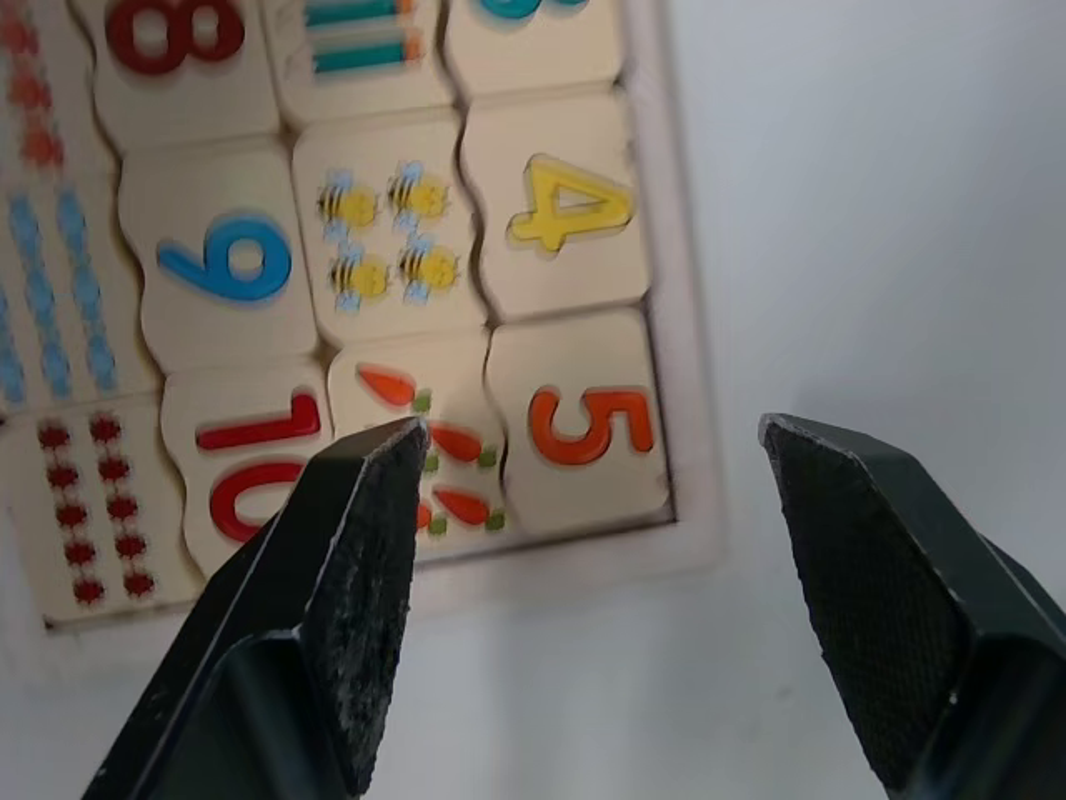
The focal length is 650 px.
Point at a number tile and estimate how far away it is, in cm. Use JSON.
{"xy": [550, 165], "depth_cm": 10.7}
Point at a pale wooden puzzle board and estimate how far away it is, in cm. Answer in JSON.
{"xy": [450, 265], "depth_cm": 10.8}
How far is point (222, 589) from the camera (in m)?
0.063
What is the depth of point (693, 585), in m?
0.122
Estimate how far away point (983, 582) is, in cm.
6.1
